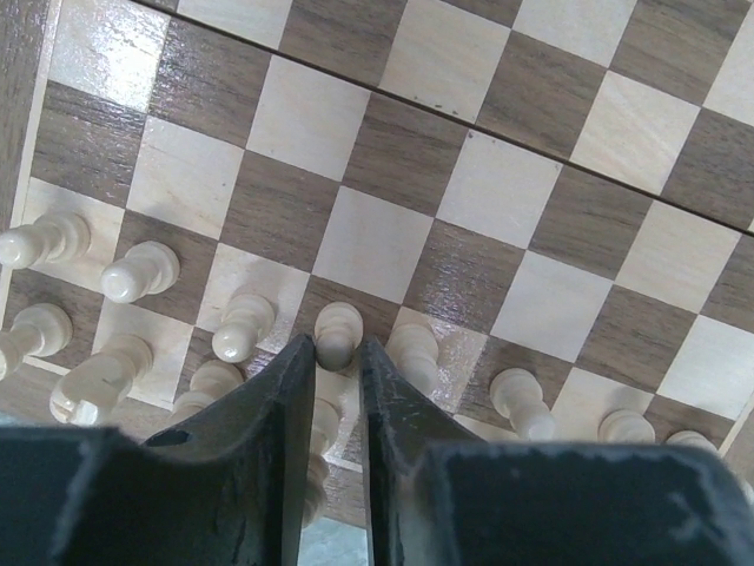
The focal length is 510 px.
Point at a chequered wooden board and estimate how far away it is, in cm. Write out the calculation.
Pixel: (323, 195)
Endpoints: (28, 176), (752, 400)
Size in pixels = √((752 - 28)² + (400 - 176)²) = 758 px
Actual size ≈ 24.6 cm
Depth = focal length × actual size / size in pixels = 510 × 24.6 / 758 = 16.6 cm
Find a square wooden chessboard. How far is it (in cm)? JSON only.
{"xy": [537, 173], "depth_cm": 15.3}
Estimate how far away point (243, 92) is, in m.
0.149
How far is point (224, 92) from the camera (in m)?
0.149
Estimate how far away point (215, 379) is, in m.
0.166
